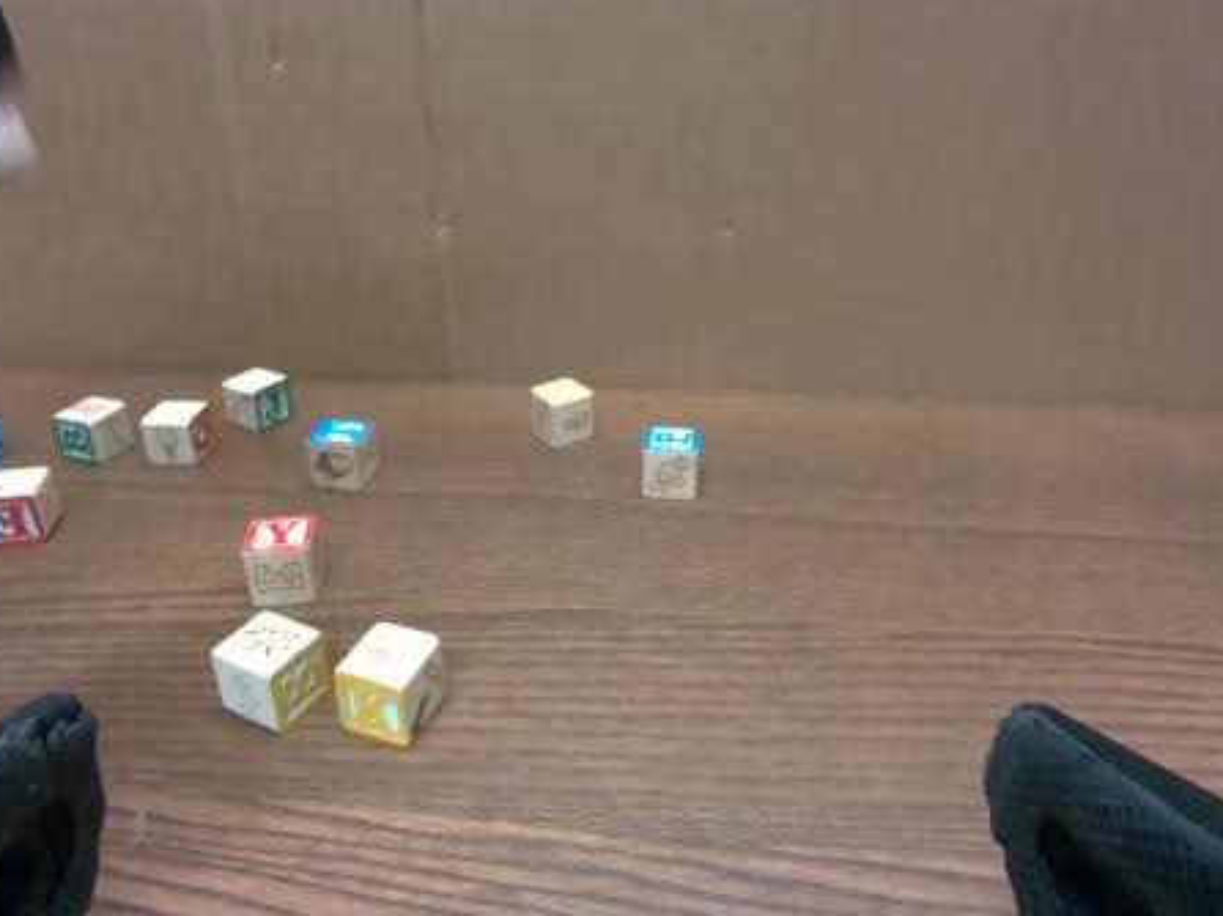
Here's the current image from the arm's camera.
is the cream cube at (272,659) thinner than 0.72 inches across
no
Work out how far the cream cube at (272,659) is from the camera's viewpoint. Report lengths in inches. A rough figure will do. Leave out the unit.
13
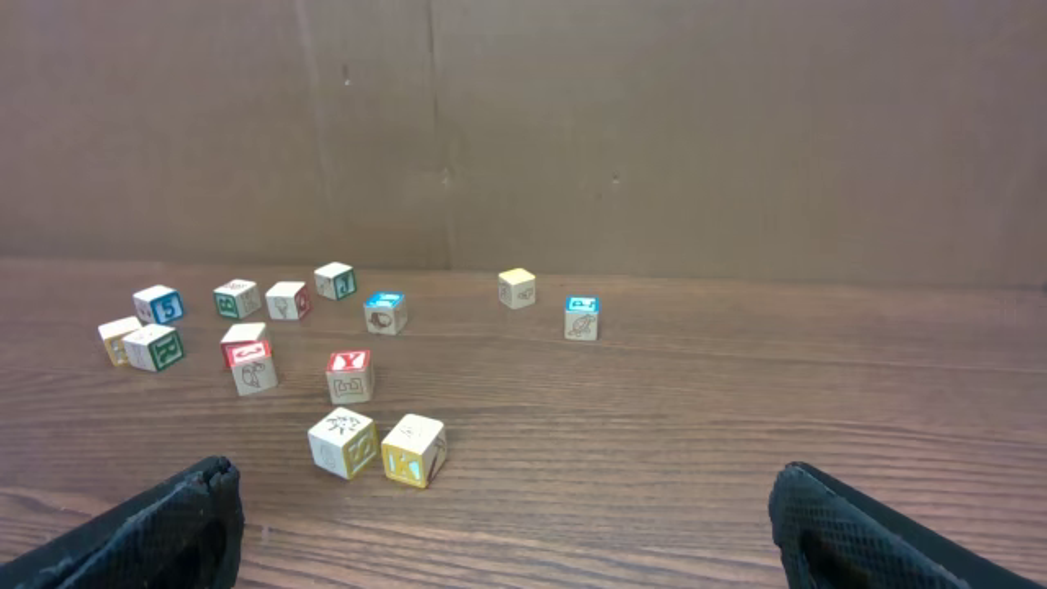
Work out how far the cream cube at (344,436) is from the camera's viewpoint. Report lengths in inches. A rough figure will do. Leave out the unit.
13
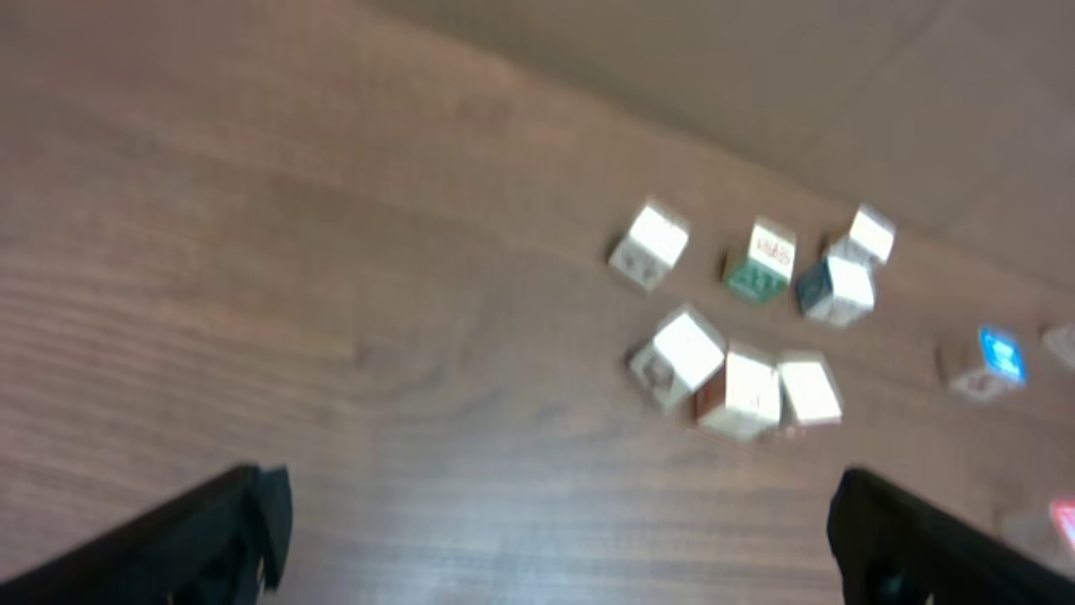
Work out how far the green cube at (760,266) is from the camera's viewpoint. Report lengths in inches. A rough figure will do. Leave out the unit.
13
